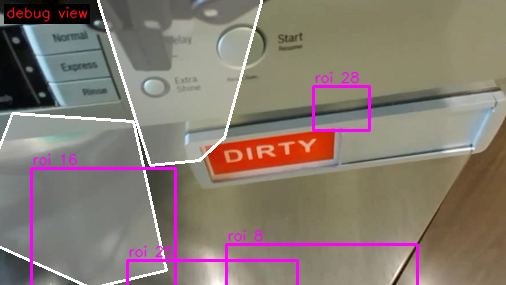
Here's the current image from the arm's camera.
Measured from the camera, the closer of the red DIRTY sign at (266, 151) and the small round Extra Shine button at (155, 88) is the small round Extra Shine button.
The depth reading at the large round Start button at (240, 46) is 18cm.
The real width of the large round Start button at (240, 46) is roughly 2cm.
